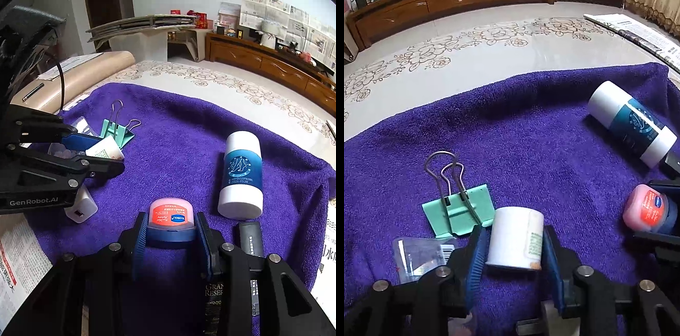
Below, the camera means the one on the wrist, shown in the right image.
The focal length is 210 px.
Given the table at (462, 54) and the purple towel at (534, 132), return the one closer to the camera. purple towel
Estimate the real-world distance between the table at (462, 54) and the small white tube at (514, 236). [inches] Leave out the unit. 9.7
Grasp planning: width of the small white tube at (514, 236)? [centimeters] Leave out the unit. 2.6
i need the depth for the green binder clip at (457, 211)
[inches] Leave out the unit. 4.7
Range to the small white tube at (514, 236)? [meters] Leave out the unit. 0.098
